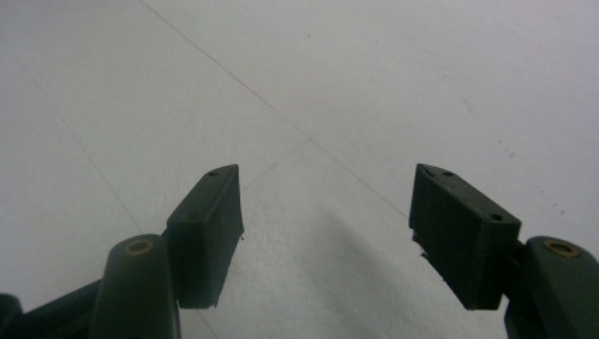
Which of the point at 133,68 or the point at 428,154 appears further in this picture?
the point at 133,68

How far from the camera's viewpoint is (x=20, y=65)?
0.645 feet

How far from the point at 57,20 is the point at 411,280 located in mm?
288

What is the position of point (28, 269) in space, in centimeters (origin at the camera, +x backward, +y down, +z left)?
(-13.1, 4.3, 11.6)

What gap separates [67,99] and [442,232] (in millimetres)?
211

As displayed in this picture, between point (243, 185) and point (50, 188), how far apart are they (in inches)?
3.77

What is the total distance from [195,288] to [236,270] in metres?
0.063

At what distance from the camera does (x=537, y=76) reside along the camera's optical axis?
0.196 m

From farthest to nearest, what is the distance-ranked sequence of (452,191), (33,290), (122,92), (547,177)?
(122,92) > (547,177) > (33,290) > (452,191)

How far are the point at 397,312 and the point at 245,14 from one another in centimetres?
21.7

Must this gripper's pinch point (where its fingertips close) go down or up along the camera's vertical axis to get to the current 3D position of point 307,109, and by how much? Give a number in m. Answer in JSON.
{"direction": "up", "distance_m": 0.041}

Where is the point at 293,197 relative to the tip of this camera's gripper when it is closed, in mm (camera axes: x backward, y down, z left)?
(-37, 7, 12)

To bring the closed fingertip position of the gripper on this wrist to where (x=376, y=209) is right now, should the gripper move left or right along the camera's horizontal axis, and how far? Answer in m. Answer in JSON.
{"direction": "right", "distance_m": 0.028}

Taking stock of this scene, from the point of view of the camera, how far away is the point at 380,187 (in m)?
0.153

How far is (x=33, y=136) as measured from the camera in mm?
167

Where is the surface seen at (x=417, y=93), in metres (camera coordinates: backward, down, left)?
(-0.186, -0.046, -0.072)

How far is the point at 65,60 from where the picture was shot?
0.656 ft

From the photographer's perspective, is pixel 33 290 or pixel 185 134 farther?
pixel 185 134

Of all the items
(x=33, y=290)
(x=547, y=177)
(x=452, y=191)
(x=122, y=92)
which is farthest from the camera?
(x=122, y=92)

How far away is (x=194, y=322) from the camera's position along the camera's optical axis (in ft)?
0.396

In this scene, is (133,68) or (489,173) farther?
(133,68)

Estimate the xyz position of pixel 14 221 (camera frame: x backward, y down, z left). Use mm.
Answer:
(-142, 24, 132)

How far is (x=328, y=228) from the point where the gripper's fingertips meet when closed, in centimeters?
3.6

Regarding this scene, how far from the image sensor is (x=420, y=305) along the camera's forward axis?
0.124 metres

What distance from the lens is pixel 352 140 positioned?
167mm

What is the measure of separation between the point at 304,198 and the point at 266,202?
0.018 m

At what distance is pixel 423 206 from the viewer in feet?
0.302
